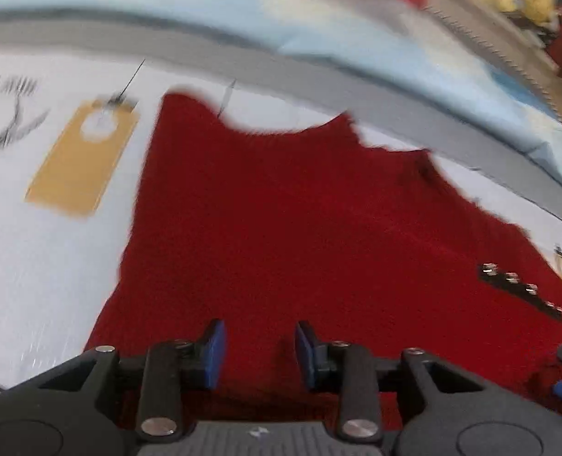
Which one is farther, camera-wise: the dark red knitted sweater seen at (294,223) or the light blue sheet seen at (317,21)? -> The light blue sheet
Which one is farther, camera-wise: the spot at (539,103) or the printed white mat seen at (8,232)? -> The spot at (539,103)
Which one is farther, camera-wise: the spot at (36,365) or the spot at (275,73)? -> The spot at (275,73)
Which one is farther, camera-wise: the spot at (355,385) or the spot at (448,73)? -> The spot at (448,73)
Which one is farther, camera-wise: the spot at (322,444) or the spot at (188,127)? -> The spot at (188,127)
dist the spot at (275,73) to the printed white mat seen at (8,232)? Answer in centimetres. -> 32.6 cm
